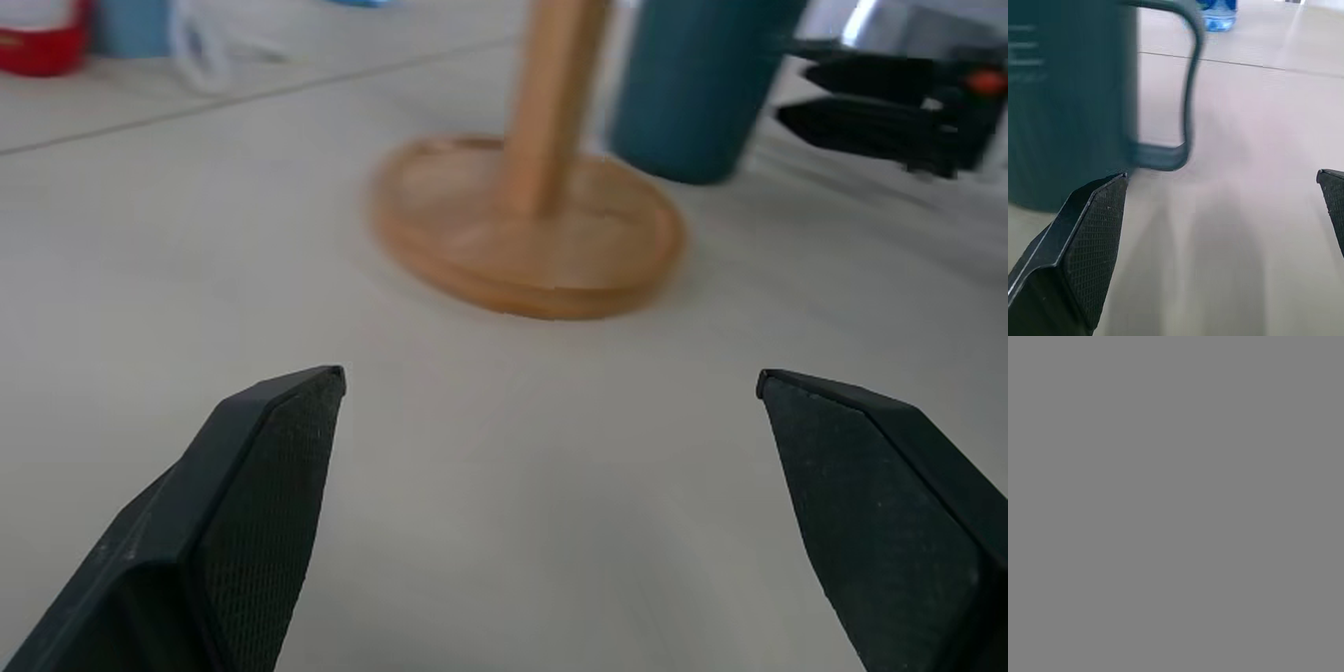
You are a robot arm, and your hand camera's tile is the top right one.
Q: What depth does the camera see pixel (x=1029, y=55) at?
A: I'd say 8.1 cm.
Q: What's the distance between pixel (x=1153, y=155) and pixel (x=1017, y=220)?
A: Just about 6.7 cm.
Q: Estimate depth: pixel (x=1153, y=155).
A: About 14.2 cm.
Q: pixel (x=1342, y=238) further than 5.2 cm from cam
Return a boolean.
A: True
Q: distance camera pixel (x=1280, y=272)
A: Its depth is about 11.1 cm.
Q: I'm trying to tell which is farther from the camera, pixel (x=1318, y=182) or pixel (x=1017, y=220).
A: Pixel (x=1017, y=220).
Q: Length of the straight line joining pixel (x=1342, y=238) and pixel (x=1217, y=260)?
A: 5.1 cm or so.
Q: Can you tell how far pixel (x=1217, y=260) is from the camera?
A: It's roughly 11.5 cm from the lens.
